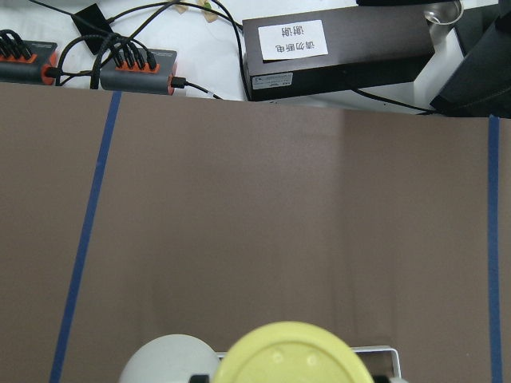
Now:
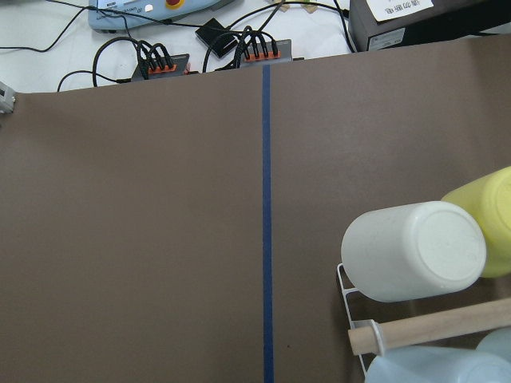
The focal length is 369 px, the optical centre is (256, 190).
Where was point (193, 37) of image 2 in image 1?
[69, 22]
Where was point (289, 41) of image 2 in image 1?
[174, 53]
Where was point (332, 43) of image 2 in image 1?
[225, 64]
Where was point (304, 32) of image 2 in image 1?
[197, 44]
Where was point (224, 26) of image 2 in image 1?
[106, 17]
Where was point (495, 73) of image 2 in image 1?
[361, 156]
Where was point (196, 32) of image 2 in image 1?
[72, 18]
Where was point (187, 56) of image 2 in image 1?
[53, 45]
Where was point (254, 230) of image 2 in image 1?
[58, 299]
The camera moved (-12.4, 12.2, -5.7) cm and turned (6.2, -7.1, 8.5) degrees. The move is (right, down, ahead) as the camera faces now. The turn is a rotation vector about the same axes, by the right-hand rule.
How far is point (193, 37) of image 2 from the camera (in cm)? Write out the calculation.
Same point in image 1: (69, 22)
Lens distortion: small
With the camera's turn undone = (69, 22) rotated by (-6.2, 7.1, -8.5) degrees = (111, 99)
Shift in x = 111 − 193 = -82 px
Pixels from centre = 111 − 256 = -145 px
Depth = (focal length × move right − pixels from centre × move ahead) ÷ shift = (369 × (-12.4) − (-145) × (-5.7)) ÷ (-82) = (-4575.6 − 826.5) ÷ (-82) = -5402.1 ÷ (-82) = 65.9 cm
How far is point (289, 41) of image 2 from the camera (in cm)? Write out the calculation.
Same point in image 1: (174, 53)
Lens distortion: small
With the camera's turn undone = (174, 53) rotated by (-6.2, 7.1, -8.5) degrees = (207, 109)
Shift in x = 207 − 289 = -82 px
Pixels from centre = 207 − 256 = -49 px
Depth = (focal length × move right − pixels from centre × move ahead) ÷ shift = (369 × (-12.4) − (-49) × (-5.7)) ÷ (-82) = (-4575.6 − 279.3) ÷ (-82) = -4854.9 ÷ (-82) = 59.2 cm
